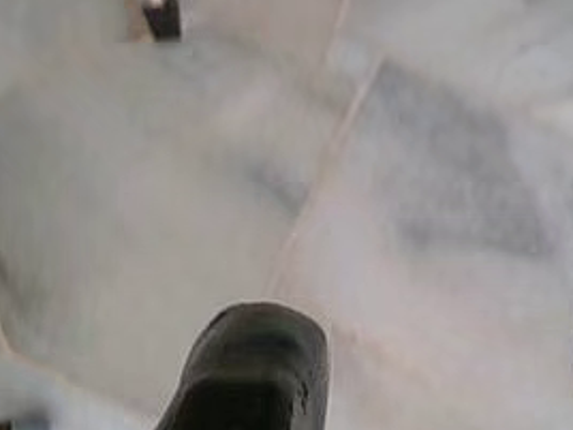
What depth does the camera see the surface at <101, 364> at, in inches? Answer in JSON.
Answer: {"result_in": 26.3}
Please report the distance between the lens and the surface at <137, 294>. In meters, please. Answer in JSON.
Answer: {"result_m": 0.672}
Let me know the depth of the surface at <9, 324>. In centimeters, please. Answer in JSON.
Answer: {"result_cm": 68.8}
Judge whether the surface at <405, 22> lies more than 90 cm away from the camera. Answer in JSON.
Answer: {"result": false}
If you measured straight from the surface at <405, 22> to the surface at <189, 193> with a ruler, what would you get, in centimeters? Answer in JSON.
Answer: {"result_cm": 20.9}
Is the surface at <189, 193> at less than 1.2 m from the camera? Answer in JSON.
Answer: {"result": true}
